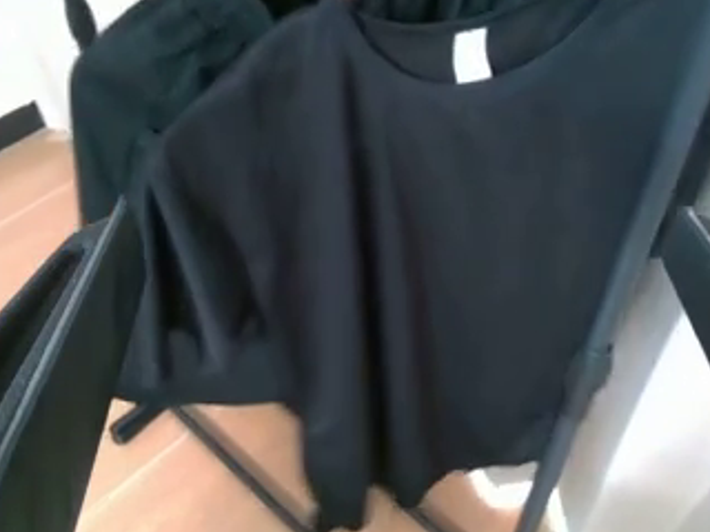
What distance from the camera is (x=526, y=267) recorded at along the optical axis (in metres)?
0.646

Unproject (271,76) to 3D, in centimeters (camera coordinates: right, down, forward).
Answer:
(-5.9, -13.4, 50.3)

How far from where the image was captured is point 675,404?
0.840 m

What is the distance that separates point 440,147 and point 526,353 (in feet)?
0.895

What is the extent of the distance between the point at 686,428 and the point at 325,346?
0.492m

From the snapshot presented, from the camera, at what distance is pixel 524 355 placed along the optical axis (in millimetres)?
731

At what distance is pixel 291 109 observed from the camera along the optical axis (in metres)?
0.525

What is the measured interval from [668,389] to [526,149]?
1.394 feet

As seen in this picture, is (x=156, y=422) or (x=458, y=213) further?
(x=156, y=422)

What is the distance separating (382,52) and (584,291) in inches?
11.77

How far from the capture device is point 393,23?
1.644 ft

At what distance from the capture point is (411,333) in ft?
2.252

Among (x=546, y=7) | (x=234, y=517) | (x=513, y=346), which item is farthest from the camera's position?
(x=234, y=517)

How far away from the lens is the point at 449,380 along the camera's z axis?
770 mm

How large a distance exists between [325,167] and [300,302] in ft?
0.478

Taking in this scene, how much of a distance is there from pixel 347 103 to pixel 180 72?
120 millimetres

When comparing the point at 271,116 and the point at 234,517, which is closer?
the point at 271,116

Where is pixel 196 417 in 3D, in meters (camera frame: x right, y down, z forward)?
(-0.312, 0.298, 1.402)

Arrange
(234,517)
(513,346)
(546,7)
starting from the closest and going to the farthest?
1. (546,7)
2. (513,346)
3. (234,517)

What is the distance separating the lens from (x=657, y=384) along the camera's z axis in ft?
2.733

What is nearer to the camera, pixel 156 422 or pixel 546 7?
pixel 546 7

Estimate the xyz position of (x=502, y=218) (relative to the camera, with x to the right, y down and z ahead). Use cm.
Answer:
(12.5, -4.1, 60.7)

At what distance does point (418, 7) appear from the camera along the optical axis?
50.6 centimetres
